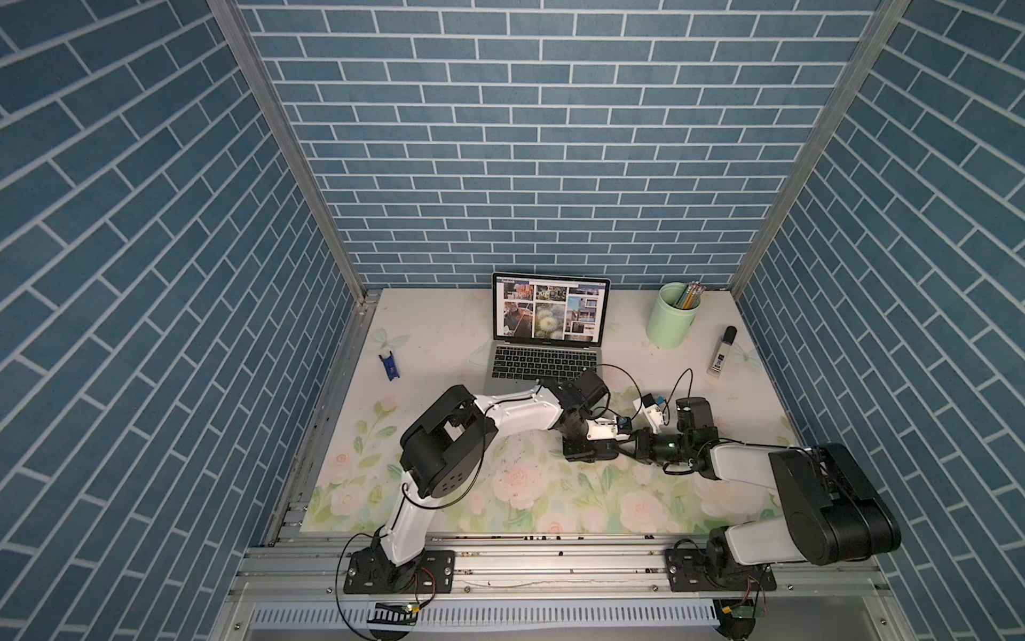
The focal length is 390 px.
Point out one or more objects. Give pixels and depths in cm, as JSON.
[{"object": "bundle of coloured pencils", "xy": [690, 297], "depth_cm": 100.6}, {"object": "mint green pencil cup", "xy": [669, 327], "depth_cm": 105.9}]
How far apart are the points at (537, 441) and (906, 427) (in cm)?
69.4
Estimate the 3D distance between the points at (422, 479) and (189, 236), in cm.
54.9
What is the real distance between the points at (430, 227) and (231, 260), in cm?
47.3
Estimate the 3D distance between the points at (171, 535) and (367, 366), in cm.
51.2
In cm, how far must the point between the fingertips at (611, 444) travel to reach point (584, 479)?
9.7
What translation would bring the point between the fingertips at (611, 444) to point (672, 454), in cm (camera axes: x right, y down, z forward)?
10.3, -0.8, -9.5
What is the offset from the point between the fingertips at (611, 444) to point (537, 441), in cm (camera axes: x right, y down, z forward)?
-16.7, 0.2, 3.3
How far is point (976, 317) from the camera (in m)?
0.58
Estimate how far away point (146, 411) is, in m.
0.57
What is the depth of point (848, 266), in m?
0.83
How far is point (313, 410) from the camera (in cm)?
101.8
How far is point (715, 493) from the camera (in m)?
0.86
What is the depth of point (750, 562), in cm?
61.3
